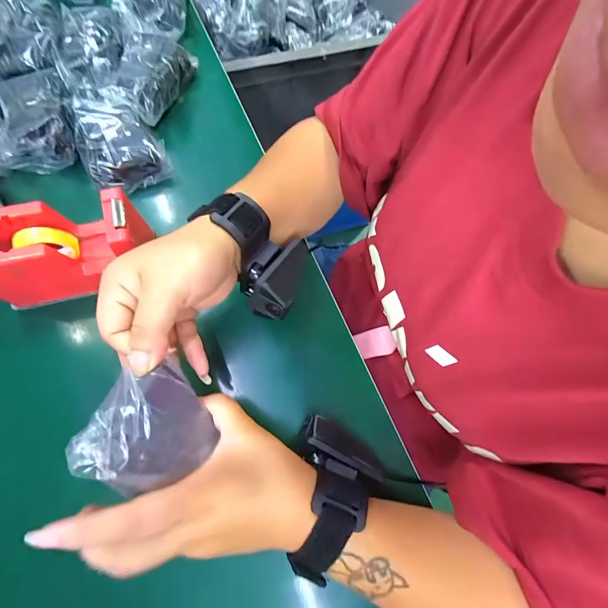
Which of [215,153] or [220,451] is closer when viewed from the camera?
[220,451]

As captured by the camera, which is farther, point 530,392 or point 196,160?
point 196,160

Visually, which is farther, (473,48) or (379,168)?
(379,168)

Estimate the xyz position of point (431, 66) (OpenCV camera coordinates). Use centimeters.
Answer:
(8.1, -14.9, 21.7)

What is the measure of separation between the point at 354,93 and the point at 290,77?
1.188 ft

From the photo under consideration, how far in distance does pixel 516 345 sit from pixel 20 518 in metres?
0.410

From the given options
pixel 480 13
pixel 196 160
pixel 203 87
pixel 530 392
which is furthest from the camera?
pixel 196 160

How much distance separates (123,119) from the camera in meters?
0.325

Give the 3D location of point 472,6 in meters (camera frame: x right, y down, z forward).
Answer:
(0.093, -0.164, 0.193)

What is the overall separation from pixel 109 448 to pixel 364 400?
0.216 metres

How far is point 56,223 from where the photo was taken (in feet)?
0.882

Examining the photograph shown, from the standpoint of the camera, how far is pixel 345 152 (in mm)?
283

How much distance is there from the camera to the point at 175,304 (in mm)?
191

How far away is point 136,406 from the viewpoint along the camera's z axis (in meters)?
0.175

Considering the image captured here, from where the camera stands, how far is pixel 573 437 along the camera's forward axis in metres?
0.160

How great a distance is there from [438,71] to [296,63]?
42.5 centimetres

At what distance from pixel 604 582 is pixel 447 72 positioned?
0.929 feet

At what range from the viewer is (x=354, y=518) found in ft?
0.638

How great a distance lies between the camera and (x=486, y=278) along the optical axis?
19.3cm

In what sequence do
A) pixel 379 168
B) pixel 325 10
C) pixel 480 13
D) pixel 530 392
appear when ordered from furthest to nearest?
pixel 325 10 > pixel 379 168 > pixel 480 13 > pixel 530 392

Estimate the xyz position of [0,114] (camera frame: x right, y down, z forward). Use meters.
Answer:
(-0.296, -0.183, 0.319)

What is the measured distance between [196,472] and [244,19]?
783mm

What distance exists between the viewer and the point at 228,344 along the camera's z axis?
32.0 cm
